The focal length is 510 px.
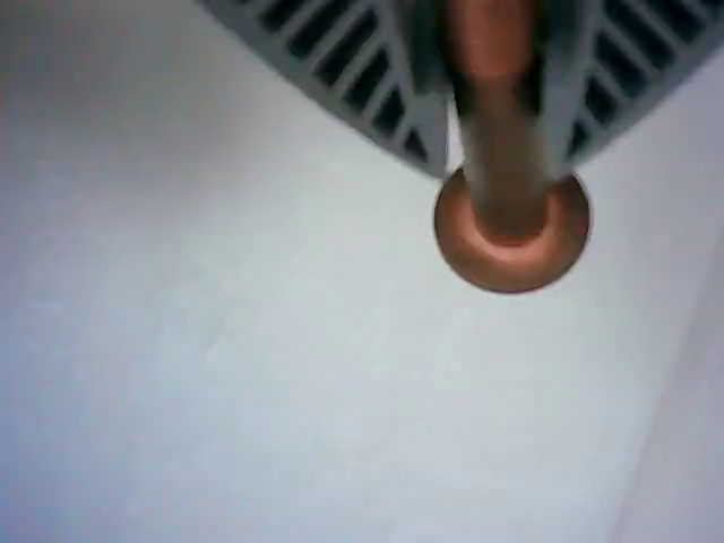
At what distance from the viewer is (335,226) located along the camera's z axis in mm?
290

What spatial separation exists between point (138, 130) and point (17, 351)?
0.151 metres

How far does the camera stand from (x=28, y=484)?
0.281 m

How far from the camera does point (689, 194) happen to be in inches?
10.37

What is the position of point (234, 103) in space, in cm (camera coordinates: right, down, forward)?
(-7.9, -10.5, 32.0)

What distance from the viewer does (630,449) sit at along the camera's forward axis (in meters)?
0.240

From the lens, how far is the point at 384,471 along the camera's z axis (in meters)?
0.254

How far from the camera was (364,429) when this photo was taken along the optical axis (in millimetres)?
260

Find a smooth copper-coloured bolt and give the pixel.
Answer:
(511, 232)

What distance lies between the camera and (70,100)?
34.0 cm

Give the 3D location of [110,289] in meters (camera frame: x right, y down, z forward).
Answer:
(-0.148, 0.011, 0.302)

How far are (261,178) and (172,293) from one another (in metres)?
0.085

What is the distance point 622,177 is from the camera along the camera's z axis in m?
0.271

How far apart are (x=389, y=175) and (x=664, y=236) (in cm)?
14.6

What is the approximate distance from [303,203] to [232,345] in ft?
0.296
